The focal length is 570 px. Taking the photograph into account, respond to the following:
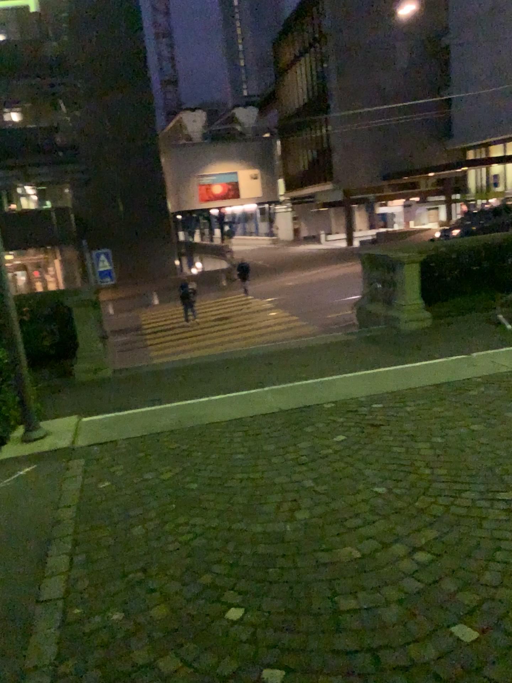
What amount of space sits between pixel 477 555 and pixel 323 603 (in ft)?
2.48

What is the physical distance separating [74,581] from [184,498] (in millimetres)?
846

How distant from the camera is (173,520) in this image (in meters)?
3.12

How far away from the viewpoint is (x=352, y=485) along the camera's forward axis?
332 cm

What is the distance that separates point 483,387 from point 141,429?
2.84m

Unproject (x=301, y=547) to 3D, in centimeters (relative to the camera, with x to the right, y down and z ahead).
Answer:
(22, 103, 275)

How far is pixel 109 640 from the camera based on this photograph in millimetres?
2242

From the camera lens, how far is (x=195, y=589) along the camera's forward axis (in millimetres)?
2496

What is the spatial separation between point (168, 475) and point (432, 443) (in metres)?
1.75

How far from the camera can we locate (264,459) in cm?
383

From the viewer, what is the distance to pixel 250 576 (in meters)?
2.55

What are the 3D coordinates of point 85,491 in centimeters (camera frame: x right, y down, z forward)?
(-107, 99, 359)

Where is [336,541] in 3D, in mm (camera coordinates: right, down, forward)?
(395, 1009, 2766)

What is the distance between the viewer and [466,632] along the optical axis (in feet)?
6.88

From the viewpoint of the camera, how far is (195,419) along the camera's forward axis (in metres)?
4.75

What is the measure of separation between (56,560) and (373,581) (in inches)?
61.3

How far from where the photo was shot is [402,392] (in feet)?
16.1
